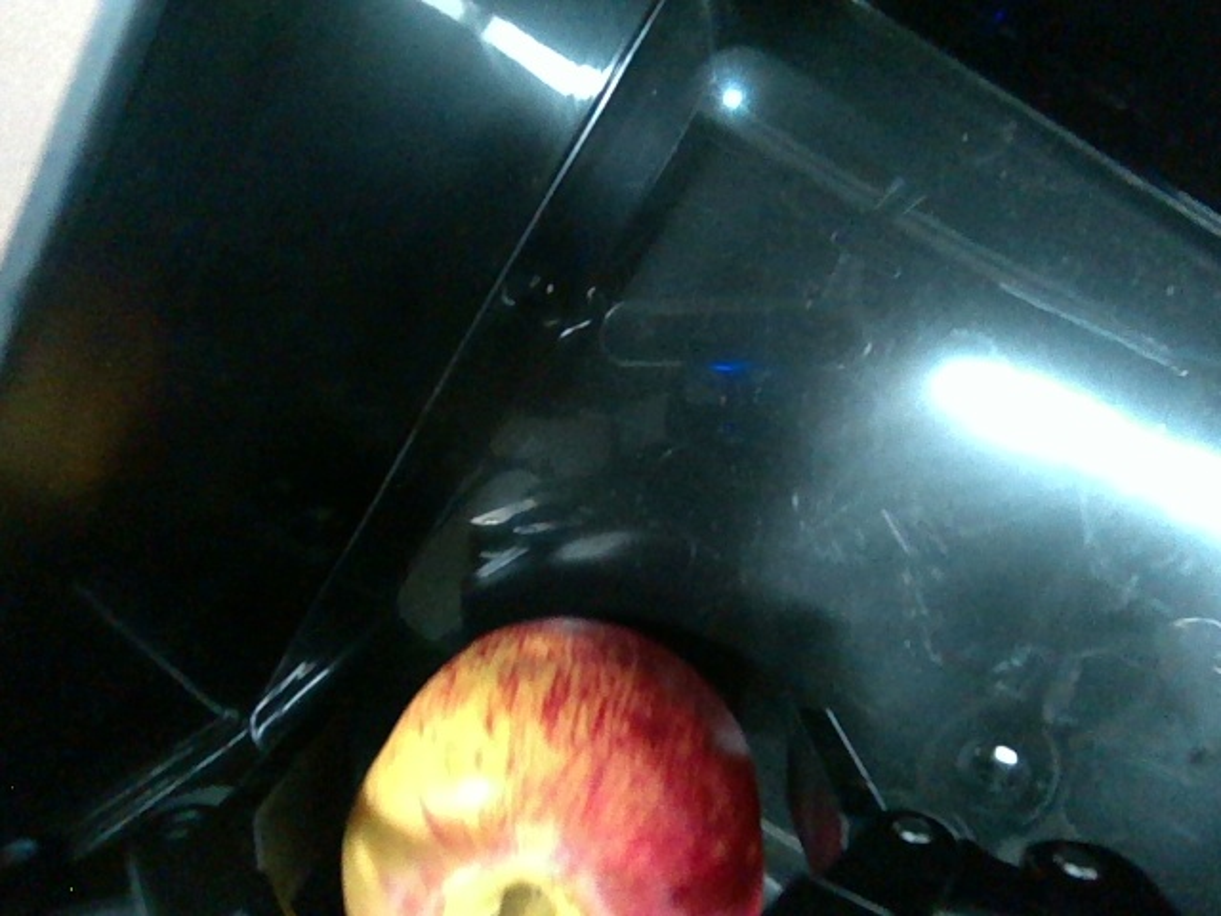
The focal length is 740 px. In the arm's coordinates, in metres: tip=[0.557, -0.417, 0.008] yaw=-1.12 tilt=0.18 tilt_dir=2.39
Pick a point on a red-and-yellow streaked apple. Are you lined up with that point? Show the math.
Red-and-yellow streaked apple: at (554, 783)
Spot straight below the gripper: (580, 722)
Offset right in the image ≈ 0.010 m (measured parallel to the ground, though from here the point appears left of the landing spot)
Offset up in the image ≈ 0.024 m (measured parallel to the ground, though from here the point appears below the landing spot)
Image right, in the arm's axes = (cos(yaw), sin(yaw)) = (cos(-1.12), sin(-1.12)) = (0.436, -0.900)
Image up, in the arm's axes = (-sin(yaw), cos(yaw)) = (0.900, 0.436)
Move = offset right * image right + offset up * image up = 0.010 * (0.436, -0.900) + 0.024 * (0.900, 0.436) = (0.026, 0.001) m
Goal = tip + move = (0.557, -0.417) + (0.026, 0.001) = (0.583, -0.416) m
Distance to move = sqrt(0.026^2 + 0.001^2) = 0.026 m
Lined up (within 0.02 m)? 0.026 >= 0.02, so no
